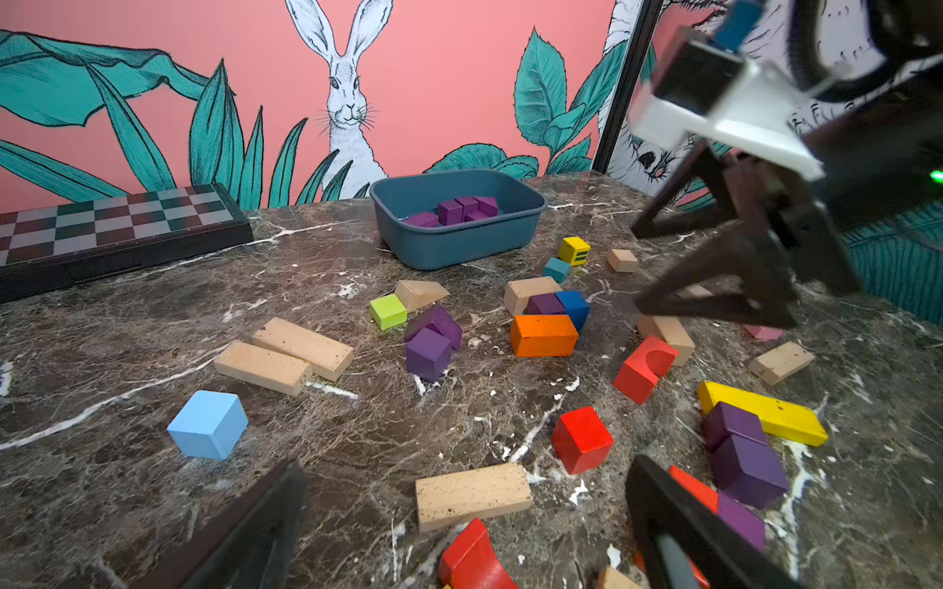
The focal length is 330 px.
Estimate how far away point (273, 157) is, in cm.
52.2
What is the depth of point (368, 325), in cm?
34.1
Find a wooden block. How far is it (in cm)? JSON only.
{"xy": [457, 497], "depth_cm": 21.0}
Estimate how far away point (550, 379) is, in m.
0.311
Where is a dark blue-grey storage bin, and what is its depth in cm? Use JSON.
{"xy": [427, 248], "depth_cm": 40.8}
